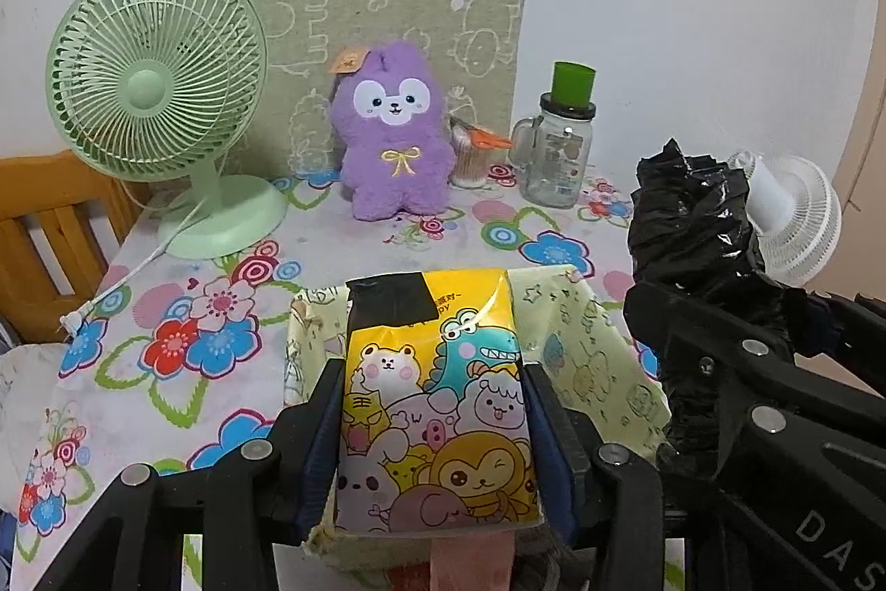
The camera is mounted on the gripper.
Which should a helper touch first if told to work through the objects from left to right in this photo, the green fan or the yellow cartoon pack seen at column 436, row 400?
the green fan
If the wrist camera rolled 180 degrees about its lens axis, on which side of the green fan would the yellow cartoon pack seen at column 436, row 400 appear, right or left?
left
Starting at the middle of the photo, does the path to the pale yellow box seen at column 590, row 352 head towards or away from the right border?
towards
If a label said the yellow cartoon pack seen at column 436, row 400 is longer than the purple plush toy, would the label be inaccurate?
yes
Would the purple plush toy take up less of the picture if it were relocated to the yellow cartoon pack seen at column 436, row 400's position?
no
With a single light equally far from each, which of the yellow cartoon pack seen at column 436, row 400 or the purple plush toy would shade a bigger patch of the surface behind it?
the purple plush toy
